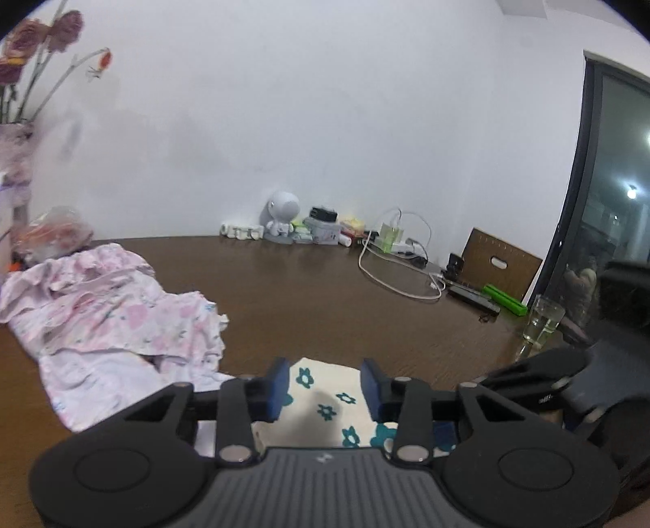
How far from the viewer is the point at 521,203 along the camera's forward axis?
4.277ft

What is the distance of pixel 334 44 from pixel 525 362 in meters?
0.885

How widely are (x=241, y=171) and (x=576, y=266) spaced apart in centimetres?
182.5

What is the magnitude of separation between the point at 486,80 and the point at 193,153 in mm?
1499

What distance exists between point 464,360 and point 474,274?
42.47 inches

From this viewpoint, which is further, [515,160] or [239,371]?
[515,160]

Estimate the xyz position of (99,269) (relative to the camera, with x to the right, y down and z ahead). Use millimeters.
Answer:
(-286, -33, 305)

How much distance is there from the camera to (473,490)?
4.4cm

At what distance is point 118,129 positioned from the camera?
17.14 inches

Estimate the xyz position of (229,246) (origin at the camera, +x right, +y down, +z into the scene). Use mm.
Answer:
(-215, -110, 650)

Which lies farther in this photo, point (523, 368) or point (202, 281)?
point (202, 281)

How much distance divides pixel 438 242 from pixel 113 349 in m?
1.502

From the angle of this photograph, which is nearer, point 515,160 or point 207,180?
point 207,180

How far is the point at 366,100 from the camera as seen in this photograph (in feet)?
2.645

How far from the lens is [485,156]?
1282 mm

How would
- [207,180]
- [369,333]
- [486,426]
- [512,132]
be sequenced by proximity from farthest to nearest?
1. [512,132]
2. [207,180]
3. [369,333]
4. [486,426]

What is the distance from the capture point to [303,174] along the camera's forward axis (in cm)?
81.0

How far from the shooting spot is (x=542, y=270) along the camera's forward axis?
4.577 ft

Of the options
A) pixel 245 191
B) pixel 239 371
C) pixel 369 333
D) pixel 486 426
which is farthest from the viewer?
pixel 245 191

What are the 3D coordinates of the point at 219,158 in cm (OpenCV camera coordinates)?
(-24.8, -32.1, 62.8)

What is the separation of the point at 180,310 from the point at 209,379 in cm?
7.2

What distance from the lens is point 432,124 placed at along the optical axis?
3.425 feet

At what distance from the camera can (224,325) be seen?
311 mm
